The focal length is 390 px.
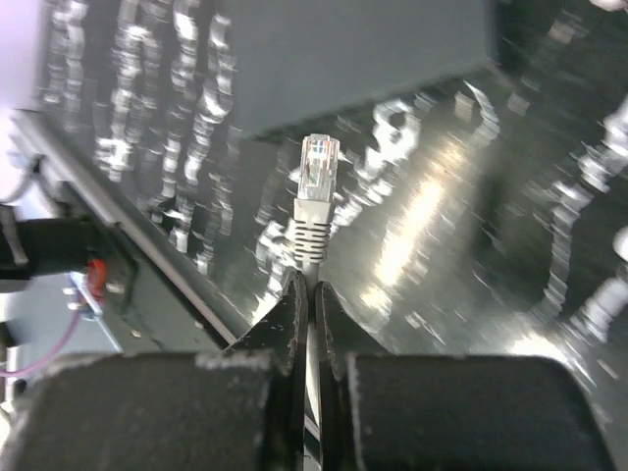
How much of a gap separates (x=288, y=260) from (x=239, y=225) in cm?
5.5

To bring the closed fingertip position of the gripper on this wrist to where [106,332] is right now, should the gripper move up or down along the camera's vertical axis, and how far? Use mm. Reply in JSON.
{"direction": "down", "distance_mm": 89}

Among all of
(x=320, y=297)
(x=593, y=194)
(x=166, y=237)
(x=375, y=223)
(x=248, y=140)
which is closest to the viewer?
(x=320, y=297)

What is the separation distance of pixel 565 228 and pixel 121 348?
43.8cm

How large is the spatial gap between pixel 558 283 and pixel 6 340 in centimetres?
84.5

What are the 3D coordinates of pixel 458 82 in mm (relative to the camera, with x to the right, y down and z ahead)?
(70, -78, 189)

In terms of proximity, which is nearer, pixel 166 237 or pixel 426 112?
pixel 426 112

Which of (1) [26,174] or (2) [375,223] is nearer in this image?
(2) [375,223]

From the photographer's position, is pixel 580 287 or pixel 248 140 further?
pixel 248 140

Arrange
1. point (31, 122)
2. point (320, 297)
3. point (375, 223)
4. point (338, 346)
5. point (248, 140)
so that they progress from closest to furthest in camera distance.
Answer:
point (338, 346)
point (320, 297)
point (375, 223)
point (248, 140)
point (31, 122)

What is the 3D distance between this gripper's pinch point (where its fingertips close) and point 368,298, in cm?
9.0

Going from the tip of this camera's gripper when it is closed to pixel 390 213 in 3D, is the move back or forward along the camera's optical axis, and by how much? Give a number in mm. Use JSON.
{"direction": "forward", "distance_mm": 69}

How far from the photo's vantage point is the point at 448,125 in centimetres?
19.4

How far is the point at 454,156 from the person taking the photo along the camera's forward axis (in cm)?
19.4

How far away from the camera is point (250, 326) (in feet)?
0.980

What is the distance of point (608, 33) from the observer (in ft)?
0.501

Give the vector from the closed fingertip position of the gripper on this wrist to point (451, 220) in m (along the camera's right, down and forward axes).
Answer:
(0.071, -0.029, 0.048)

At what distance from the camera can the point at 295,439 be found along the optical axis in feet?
0.200

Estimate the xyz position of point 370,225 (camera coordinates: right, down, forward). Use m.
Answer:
(0.031, -0.009, 0.227)

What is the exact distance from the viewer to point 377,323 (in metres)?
0.229

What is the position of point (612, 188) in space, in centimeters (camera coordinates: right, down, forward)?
(12.1, -2.1, 15.6)

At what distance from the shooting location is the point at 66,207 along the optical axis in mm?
476

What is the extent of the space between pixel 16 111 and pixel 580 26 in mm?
712

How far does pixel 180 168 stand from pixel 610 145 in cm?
30.5

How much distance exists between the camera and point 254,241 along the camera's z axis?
288mm

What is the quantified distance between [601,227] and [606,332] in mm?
45

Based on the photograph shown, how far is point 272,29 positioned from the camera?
22.8 cm
